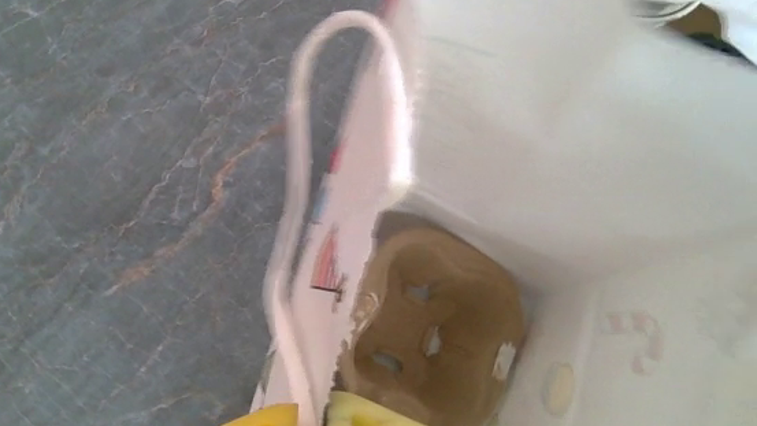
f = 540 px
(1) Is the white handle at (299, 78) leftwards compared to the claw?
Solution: Yep.
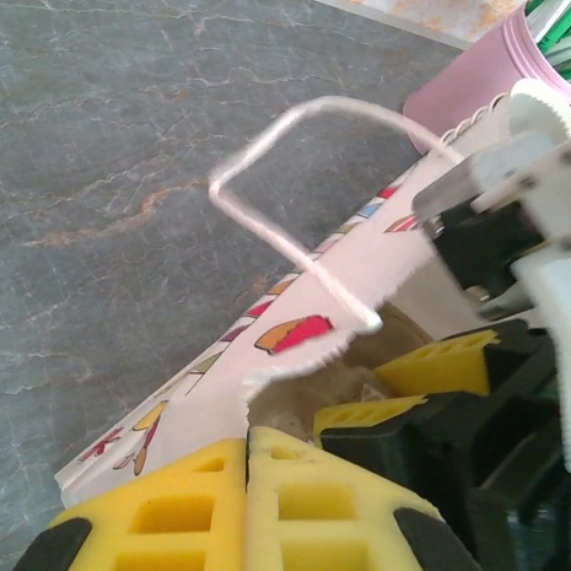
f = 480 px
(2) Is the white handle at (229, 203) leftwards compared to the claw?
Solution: Yep.
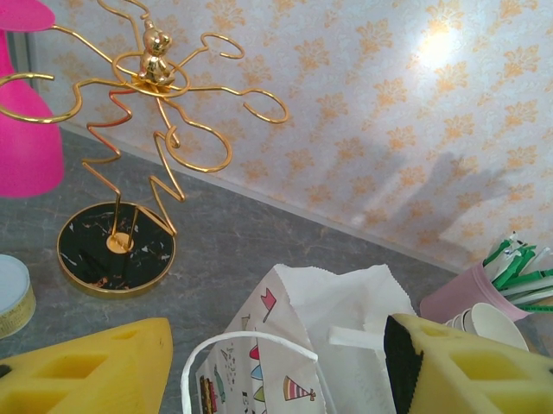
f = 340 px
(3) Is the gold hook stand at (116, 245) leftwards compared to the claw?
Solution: Yep.
